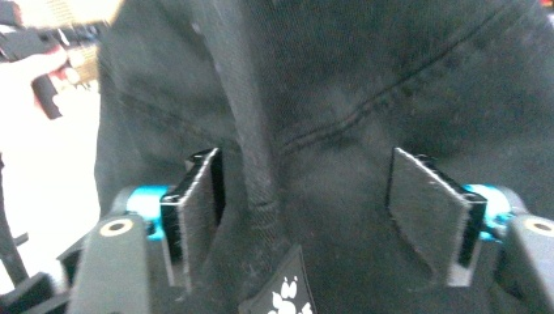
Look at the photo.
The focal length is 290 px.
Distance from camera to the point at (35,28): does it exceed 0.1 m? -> yes
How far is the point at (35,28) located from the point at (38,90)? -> 0.074 m
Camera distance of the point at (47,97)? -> 0.365 m
